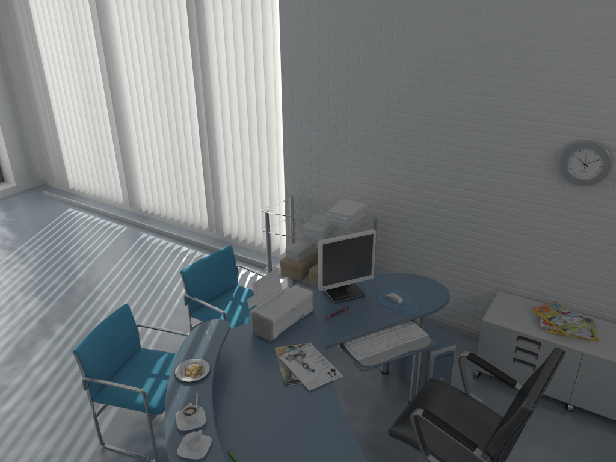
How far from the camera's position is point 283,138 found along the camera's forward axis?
4.47 metres

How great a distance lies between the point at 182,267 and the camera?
5.16 metres

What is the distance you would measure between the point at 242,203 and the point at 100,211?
2.14 m

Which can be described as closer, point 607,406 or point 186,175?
point 607,406

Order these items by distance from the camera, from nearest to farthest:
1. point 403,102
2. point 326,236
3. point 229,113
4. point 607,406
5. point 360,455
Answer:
1. point 360,455
2. point 607,406
3. point 403,102
4. point 326,236
5. point 229,113

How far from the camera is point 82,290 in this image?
4809 millimetres

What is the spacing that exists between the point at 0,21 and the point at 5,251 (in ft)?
8.96

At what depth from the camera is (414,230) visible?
4.11 meters

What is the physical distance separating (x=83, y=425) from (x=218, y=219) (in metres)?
2.48

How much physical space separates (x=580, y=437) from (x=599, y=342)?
0.59 meters

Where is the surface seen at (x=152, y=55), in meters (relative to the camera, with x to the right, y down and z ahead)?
(-1.45, -1.64, 4.97)

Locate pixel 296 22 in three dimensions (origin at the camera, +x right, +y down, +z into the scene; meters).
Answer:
(-0.09, -1.56, 3.99)

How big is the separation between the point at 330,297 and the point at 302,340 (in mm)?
433

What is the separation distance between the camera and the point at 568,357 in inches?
130

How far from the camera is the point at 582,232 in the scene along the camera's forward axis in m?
3.43

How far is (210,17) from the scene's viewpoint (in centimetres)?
453

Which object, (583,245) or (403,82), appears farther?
(403,82)

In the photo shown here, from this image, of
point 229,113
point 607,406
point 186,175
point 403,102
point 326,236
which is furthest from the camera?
point 186,175

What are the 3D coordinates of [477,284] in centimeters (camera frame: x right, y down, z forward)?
(127, 40, 399)

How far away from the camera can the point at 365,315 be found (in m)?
3.12

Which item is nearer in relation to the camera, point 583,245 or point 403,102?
point 583,245

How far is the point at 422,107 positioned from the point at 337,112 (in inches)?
27.3

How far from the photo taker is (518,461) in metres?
3.10
